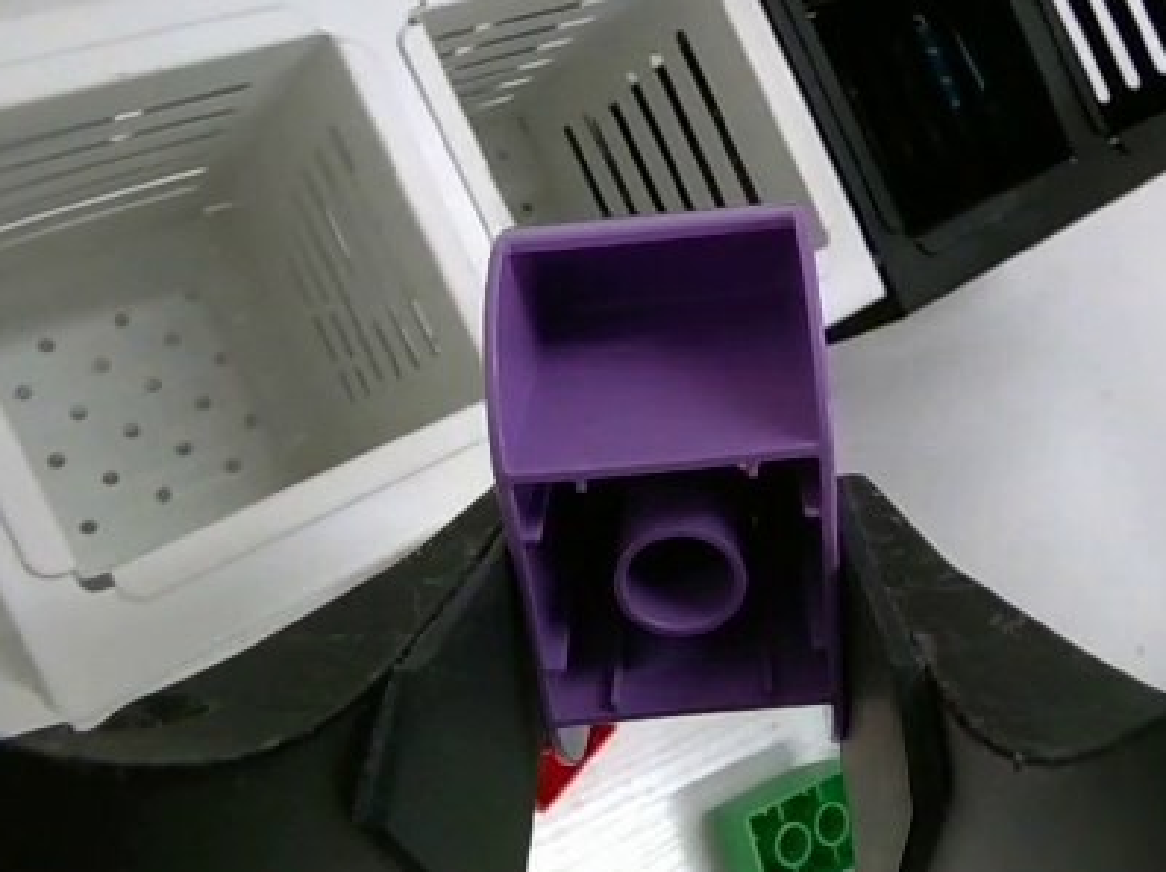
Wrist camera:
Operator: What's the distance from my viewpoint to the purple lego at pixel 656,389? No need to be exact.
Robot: I'd estimate 12 centimeters.
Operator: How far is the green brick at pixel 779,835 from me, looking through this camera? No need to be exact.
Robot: About 35 centimeters.
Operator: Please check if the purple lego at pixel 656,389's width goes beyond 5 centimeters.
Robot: no
